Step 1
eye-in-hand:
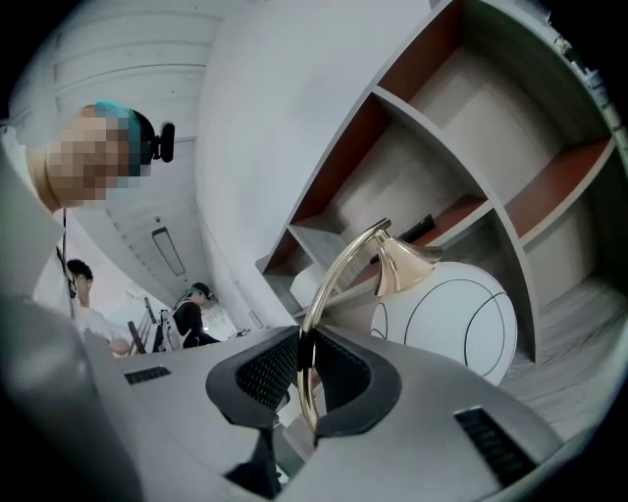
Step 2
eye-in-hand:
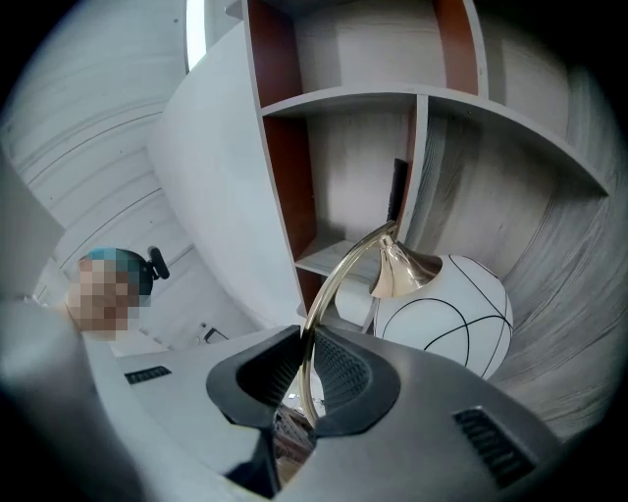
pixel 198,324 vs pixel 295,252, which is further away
Pixel 198,324 is further.

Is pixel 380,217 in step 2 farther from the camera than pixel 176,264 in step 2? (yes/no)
No.

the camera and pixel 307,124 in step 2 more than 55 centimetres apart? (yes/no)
No.

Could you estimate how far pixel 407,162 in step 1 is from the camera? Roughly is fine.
It's about 25 centimetres away.

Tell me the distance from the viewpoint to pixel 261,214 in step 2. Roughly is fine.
I'd say 52 centimetres.

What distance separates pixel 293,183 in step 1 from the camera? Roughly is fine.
47 centimetres.

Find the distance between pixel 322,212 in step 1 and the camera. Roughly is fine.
Around 43 centimetres.

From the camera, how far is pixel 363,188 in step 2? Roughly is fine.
The camera is 30 centimetres from pixel 363,188 in step 2.

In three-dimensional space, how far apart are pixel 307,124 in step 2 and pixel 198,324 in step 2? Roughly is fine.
About 245 centimetres apart.

